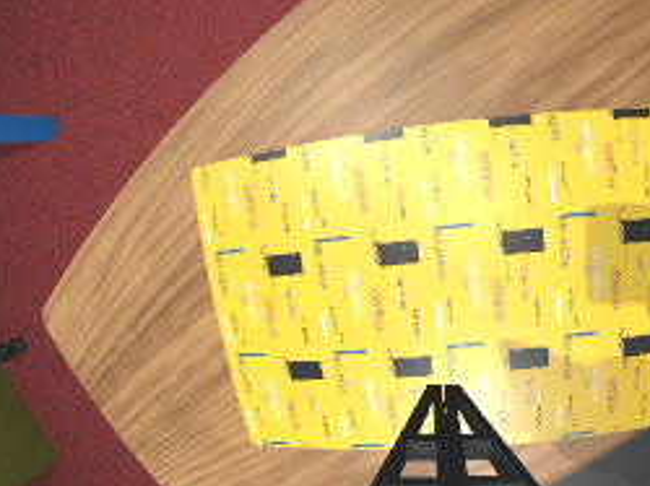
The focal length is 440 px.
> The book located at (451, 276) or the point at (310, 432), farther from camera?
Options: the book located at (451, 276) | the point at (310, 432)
the point at (310, 432)
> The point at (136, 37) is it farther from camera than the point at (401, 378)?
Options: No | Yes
Yes
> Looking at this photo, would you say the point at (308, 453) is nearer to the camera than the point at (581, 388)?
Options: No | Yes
No
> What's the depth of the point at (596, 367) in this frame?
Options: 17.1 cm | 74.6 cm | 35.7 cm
17.1 cm
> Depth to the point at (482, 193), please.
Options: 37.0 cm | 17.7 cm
17.7 cm
